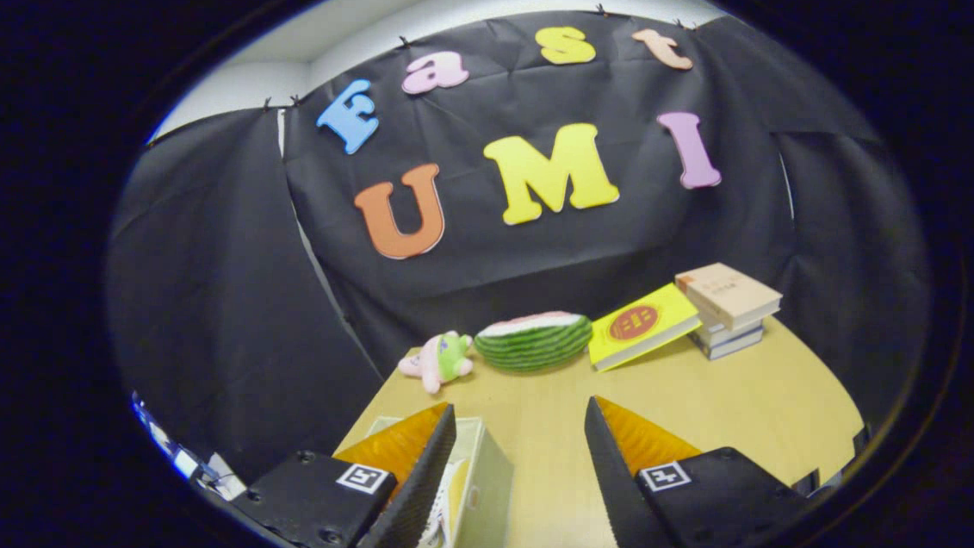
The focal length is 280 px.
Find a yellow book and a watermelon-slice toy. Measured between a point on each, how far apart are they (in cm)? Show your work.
Yellow book: at (642, 325), depth ≈ 59.8 cm
Watermelon-slice toy: at (533, 339), depth ≈ 61.4 cm
Difference across the image ≈ 26.0 cm
Depth difference = 61.4 - 59.8 = 1.6 cm
Distance = √(difference across the image² + depth difference²) = √(26.0² + 1.6²) = 26.0 cm
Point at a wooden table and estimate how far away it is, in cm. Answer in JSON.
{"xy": [731, 402], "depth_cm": 36.6}
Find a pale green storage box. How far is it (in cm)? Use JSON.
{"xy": [481, 497], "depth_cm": 25.6}
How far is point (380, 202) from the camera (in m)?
0.79
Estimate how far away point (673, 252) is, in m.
0.77
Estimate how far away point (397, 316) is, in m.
0.95
